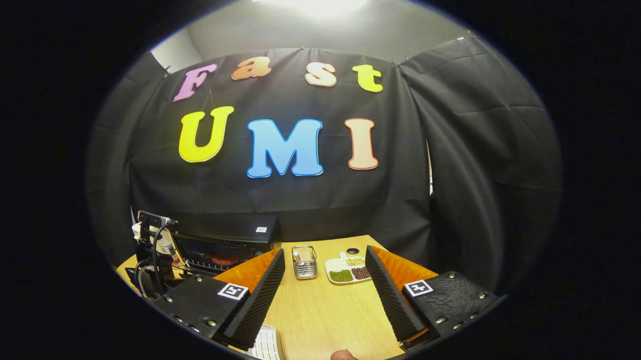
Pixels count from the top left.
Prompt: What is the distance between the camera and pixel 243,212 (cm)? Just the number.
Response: 64.1

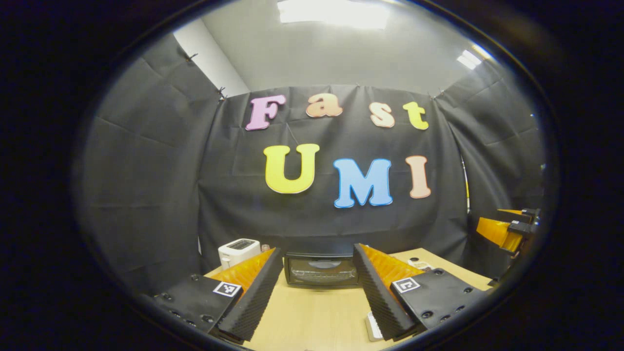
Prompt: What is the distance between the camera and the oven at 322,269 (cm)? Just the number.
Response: 37.2

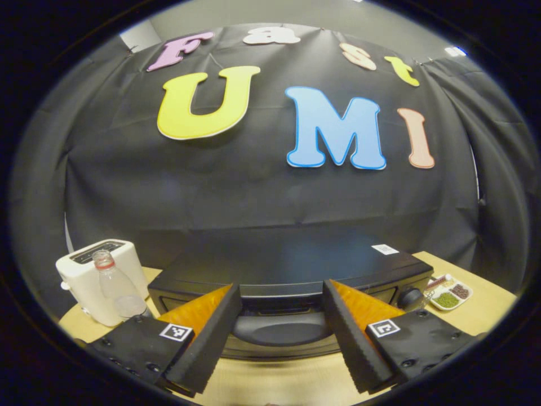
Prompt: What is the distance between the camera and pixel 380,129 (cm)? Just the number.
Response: 51.5

